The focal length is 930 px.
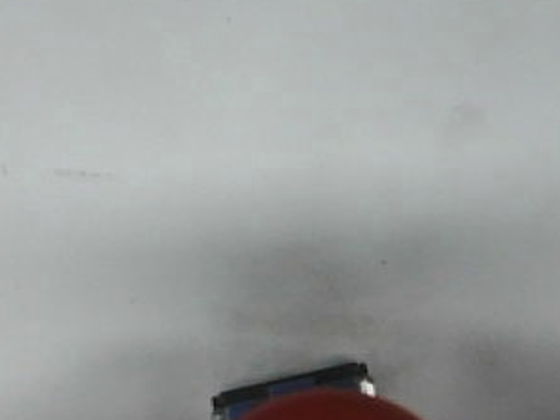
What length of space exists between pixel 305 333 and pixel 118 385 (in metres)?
0.039

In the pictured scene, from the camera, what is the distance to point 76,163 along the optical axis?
0.641 feet

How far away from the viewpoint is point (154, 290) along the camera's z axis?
0.192 m

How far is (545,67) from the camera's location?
20.1cm

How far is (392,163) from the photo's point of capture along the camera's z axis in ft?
0.646

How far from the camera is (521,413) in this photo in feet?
0.621

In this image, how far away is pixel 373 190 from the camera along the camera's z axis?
0.196 metres

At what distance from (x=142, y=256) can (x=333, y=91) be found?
53 millimetres

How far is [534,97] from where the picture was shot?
0.200 m

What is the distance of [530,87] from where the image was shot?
200 mm

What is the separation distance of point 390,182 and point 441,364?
4.0 centimetres

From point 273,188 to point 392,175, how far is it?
0.026 m

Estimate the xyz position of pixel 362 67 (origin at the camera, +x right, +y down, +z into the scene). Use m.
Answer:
(0.018, -0.031, 0.200)

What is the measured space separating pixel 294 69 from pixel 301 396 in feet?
0.321

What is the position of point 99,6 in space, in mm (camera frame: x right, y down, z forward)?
(-38, -43, 201)

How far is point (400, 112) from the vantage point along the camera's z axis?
0.199 m

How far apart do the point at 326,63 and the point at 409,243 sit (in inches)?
1.68

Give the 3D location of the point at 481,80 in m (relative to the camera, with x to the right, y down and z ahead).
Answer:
(0.044, -0.028, 0.200)
